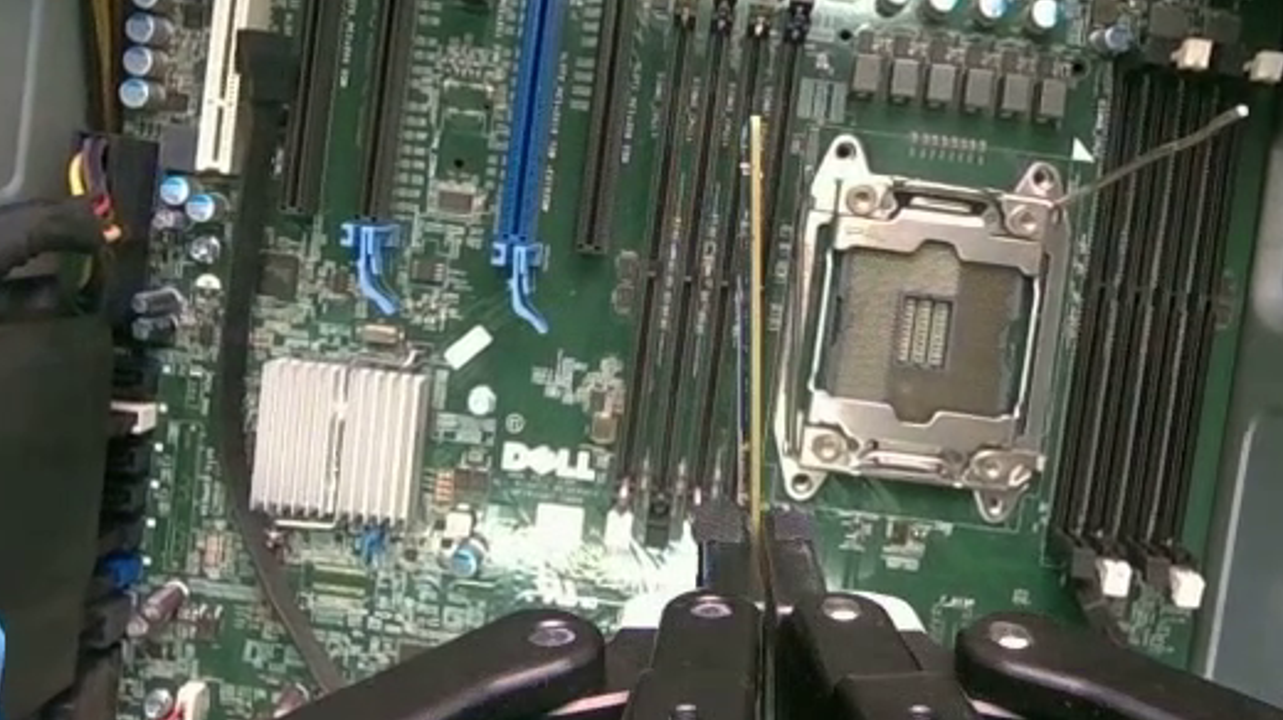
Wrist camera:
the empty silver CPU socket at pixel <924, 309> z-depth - 11 inches
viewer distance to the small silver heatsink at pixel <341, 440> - 11 inches
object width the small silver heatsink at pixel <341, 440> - 2 inches
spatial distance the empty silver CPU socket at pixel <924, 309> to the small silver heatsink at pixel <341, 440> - 7 inches
